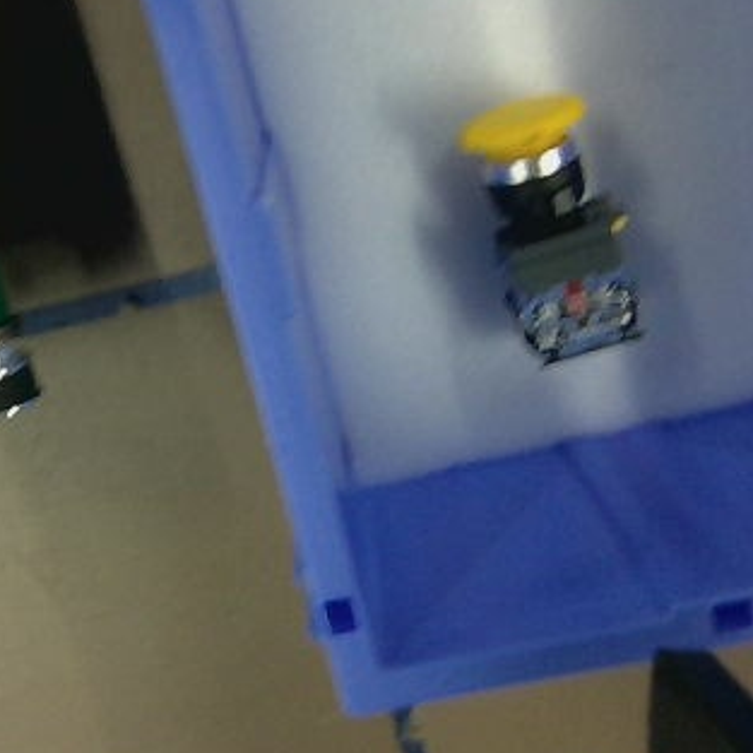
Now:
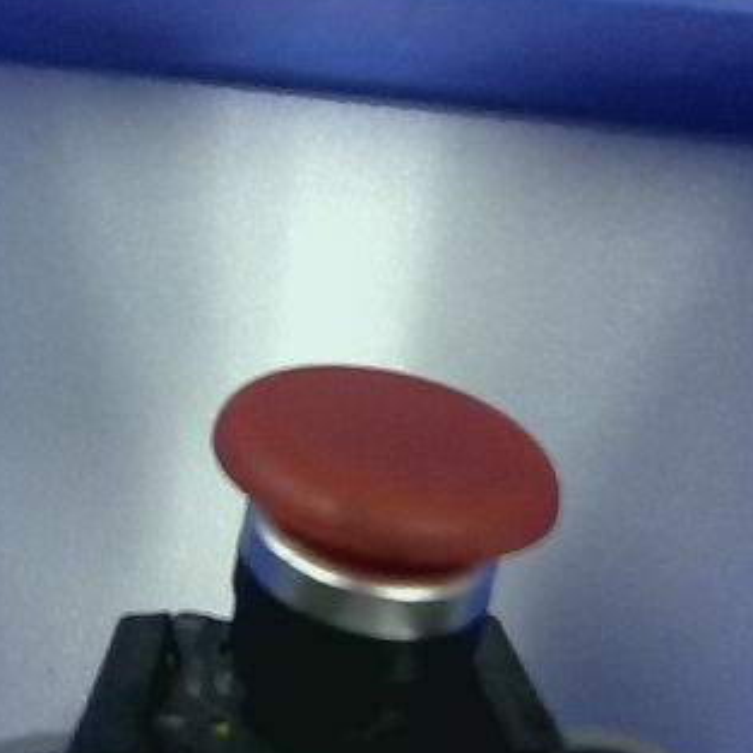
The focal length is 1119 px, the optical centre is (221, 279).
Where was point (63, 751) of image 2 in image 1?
on the gripper
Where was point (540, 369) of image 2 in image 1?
out of view
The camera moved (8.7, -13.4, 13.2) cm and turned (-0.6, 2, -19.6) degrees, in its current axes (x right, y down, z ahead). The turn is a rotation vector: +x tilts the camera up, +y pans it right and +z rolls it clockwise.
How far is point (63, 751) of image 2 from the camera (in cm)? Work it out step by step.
In image 1: it moves with the camera, so can't triangulate
Estimated depth ≈ 11.9 cm
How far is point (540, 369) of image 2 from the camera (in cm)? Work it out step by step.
In image 1: out of view, so can't triangulate
Estimated depth ≈ 20.2 cm
